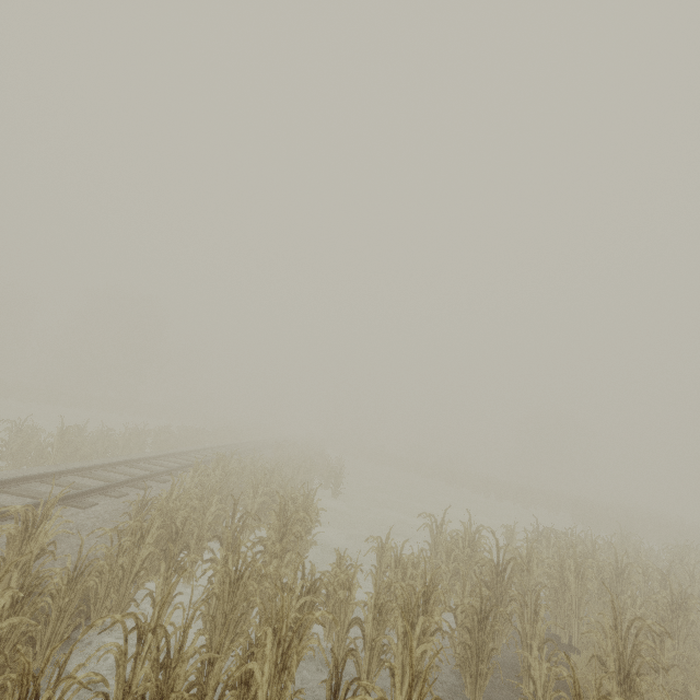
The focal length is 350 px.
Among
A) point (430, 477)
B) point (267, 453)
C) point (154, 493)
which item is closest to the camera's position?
point (154, 493)

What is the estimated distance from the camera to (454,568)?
8219mm

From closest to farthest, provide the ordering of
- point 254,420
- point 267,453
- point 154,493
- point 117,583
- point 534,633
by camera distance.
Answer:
1. point 117,583
2. point 534,633
3. point 154,493
4. point 267,453
5. point 254,420

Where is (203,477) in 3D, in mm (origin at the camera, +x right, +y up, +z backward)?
(-4289, -3743, -10281)

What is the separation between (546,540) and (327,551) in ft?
22.6

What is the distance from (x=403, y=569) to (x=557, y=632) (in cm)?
449

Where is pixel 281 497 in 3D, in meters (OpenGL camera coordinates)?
(-1.42, -3.06, -7.29)

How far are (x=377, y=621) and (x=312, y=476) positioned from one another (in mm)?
13327

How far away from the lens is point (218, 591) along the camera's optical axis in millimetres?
4742

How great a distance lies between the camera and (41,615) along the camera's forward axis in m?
4.23

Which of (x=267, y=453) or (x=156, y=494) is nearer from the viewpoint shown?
(x=156, y=494)

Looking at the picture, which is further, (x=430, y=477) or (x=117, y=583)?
(x=430, y=477)

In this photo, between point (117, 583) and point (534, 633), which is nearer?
point (117, 583)

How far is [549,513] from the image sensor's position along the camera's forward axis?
31.2m

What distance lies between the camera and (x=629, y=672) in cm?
442

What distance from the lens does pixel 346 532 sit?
13.3 m

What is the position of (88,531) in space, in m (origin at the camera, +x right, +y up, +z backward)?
(-5.27, -3.64, -7.04)

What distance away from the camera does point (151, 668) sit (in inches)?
134

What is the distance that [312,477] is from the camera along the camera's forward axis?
1923cm

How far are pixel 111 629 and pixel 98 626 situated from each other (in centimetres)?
20
